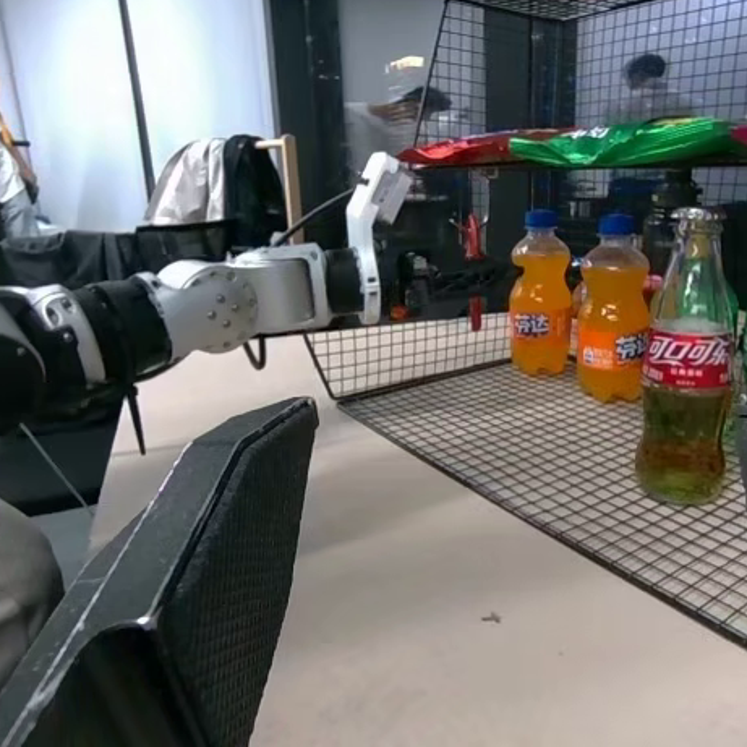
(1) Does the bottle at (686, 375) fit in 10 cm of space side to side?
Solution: Yes
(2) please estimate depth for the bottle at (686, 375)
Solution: ~36.9 cm
